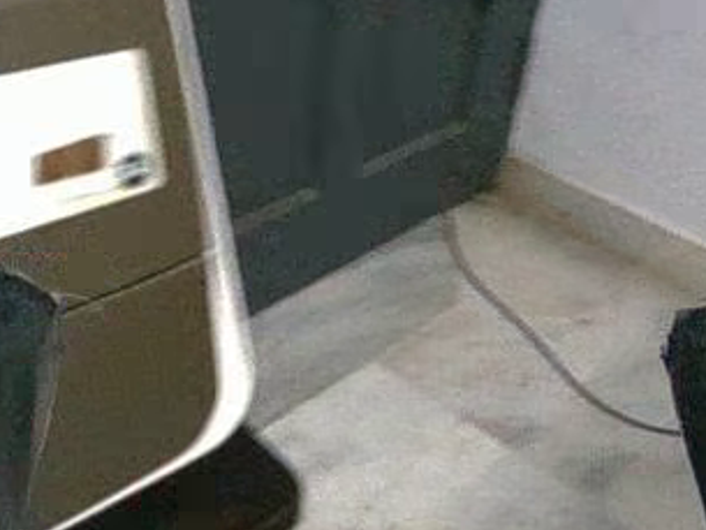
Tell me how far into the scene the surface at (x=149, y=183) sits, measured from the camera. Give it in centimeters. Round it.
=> ~33 centimeters.
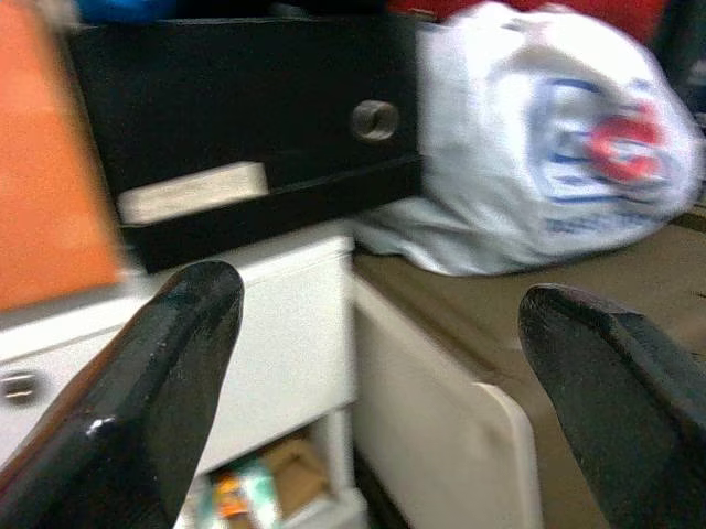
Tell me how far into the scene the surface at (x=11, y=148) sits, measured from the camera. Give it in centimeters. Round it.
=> ~20 centimeters.
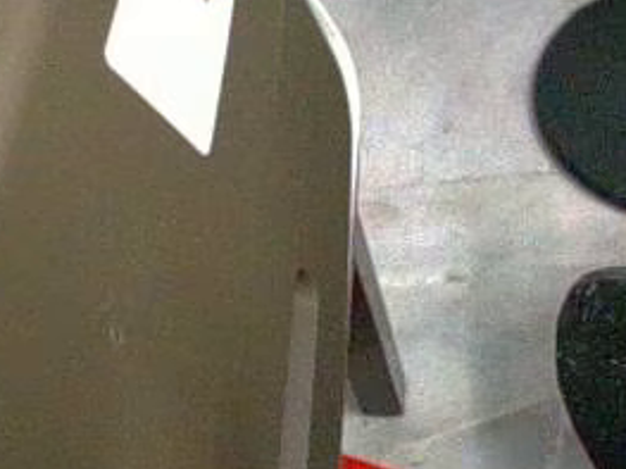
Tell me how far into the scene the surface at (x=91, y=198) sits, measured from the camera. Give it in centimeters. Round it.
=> ~23 centimeters.
